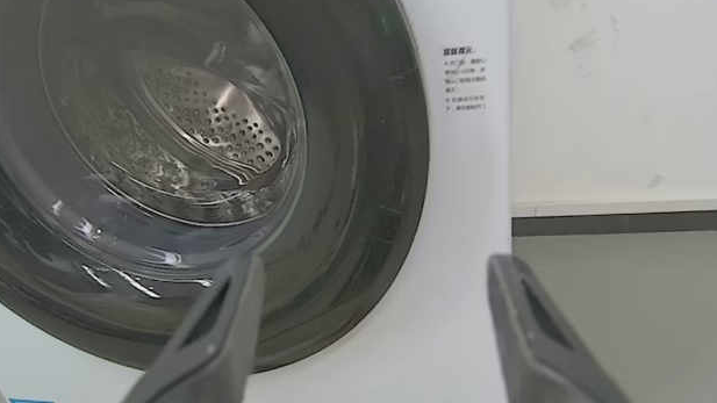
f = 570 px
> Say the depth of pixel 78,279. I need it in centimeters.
around 56.4 centimeters
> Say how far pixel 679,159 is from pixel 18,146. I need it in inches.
around 39.7 inches
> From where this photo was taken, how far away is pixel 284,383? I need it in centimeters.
around 60.0 centimeters
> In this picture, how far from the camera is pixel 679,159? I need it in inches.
around 40.0 inches
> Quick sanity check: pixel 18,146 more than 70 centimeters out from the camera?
nope
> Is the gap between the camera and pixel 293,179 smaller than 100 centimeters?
yep
